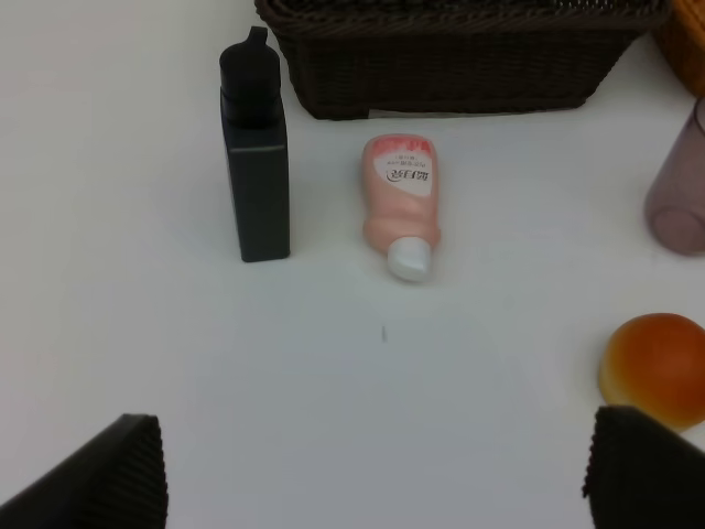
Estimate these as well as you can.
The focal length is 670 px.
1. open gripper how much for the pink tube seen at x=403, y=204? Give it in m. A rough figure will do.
0.05 m
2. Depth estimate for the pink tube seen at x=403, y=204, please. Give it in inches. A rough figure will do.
18 in
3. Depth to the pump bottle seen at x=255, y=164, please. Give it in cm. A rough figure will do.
37 cm
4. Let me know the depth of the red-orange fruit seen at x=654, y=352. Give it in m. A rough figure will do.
0.37 m
